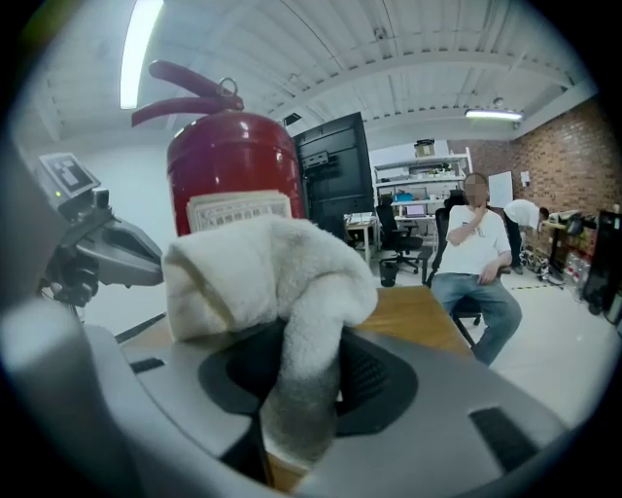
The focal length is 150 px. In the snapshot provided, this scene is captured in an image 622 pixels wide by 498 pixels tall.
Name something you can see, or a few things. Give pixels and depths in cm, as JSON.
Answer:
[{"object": "cloth", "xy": [267, 283], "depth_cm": 8.7}]

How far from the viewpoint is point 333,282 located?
87 mm

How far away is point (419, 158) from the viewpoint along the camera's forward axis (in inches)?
84.20

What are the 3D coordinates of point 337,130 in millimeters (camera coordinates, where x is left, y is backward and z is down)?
(-189, -826, -781)

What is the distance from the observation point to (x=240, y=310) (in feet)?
0.24

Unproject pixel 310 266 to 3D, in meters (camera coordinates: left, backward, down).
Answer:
(-0.001, -0.089, 0.012)

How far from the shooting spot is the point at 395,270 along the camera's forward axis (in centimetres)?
162.5

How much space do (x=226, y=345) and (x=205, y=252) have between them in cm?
4.9

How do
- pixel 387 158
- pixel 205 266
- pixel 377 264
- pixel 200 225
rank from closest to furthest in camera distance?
pixel 205 266 → pixel 200 225 → pixel 377 264 → pixel 387 158

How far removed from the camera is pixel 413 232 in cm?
228.3

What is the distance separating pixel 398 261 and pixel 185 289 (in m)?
2.52

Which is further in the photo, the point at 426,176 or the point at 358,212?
the point at 426,176

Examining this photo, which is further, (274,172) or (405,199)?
(405,199)

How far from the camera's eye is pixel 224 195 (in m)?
0.09

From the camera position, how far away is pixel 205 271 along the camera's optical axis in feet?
0.22

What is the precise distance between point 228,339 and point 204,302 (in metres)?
0.02

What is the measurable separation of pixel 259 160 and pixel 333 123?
1.09 m

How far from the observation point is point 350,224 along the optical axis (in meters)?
2.33
